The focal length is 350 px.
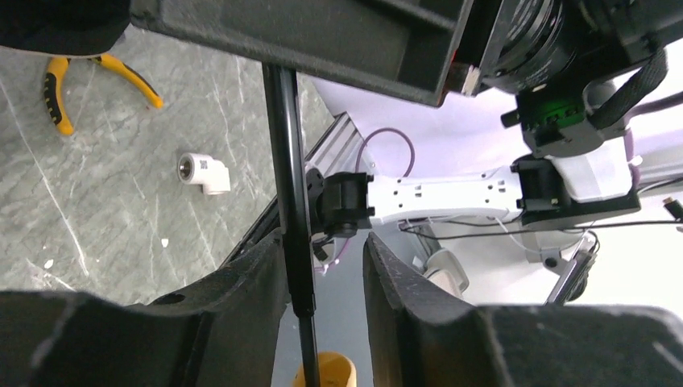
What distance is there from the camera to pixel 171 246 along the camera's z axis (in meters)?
0.403

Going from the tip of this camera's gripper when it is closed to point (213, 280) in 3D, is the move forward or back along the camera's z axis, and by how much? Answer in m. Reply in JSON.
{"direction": "back", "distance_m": 0.058}

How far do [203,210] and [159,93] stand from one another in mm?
154

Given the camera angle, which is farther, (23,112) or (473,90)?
(23,112)

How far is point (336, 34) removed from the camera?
0.092 metres

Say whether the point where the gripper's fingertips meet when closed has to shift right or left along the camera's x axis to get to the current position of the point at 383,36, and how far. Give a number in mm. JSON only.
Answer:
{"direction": "right", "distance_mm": 19}

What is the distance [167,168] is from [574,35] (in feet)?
1.348

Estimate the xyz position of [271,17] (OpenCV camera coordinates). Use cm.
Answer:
(-1.6, -4.1, 8.0)

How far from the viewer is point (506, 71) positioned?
7.00 inches

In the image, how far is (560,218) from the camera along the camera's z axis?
407 mm

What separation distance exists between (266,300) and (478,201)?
0.396m

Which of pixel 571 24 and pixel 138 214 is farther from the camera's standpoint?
pixel 138 214

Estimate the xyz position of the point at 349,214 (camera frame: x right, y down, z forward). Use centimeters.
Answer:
(1.1, 2.5, 46.6)

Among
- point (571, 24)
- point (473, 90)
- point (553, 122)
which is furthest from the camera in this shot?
point (553, 122)

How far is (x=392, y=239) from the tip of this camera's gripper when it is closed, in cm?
68.2

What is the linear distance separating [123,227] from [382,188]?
30.9 centimetres

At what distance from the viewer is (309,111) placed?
0.661 metres

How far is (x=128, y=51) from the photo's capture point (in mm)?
407

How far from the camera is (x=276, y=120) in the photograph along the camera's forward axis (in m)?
0.099

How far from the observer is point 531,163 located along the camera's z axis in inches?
16.89

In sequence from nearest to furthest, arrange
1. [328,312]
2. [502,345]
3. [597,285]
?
[502,345] < [328,312] < [597,285]

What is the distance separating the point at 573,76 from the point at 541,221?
270 mm

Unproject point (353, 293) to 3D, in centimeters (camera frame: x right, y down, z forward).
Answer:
(2.5, 18.5, 65.5)

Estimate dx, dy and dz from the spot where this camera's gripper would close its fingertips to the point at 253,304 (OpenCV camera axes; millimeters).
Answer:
(-17, 11, -59)

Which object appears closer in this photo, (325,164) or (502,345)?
(502,345)

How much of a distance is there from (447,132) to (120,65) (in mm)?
565

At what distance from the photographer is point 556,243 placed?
74.8 cm
